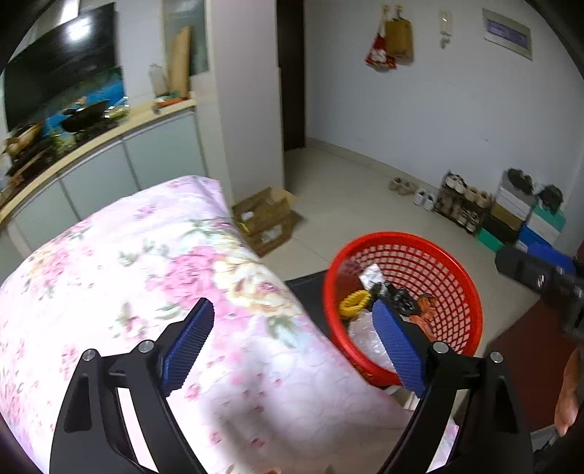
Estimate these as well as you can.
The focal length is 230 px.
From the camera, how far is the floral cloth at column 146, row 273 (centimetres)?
22.3 centimetres
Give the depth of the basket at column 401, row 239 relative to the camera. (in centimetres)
28.7 centimetres
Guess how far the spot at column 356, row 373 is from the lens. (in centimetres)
16.3 centimetres
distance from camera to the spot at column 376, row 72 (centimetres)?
134.1 centimetres
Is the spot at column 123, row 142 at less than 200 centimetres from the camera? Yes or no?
yes
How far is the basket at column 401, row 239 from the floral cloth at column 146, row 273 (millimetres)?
332 millimetres
